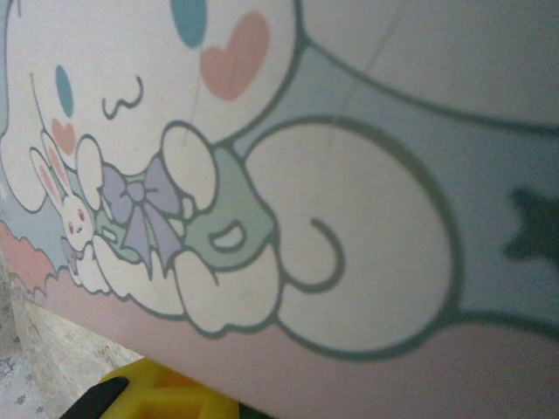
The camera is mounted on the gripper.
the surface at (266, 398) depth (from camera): 5 cm
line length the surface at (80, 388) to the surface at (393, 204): 43 cm
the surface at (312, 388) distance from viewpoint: 4 cm
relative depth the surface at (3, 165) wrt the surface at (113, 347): -19 cm
